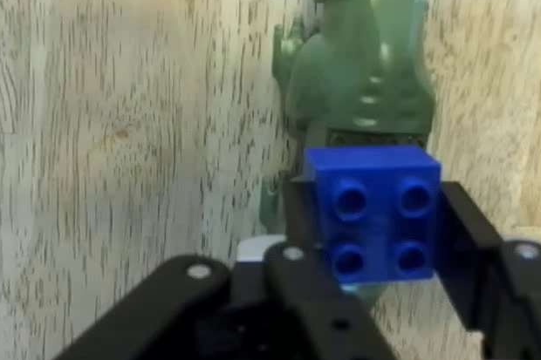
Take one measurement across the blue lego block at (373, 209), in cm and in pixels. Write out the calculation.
Physical size ≈ 3.6 cm
Endpoints: (371, 146), (376, 282)
Apparent size = √((376 − 371)² + (282 − 146)²) = 136 px
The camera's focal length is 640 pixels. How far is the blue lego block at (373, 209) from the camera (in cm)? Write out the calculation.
Depth = focal length × physical size / apparent size = 640 × 3.6 / 136 = 16.9 cm
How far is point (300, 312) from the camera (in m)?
0.100
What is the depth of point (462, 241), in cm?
14.2
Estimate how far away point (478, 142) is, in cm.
25.2
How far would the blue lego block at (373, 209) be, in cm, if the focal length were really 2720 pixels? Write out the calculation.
Depth = focal length × physical size / apparent size = 2720 × 3.6 / 136 = 72.0 cm
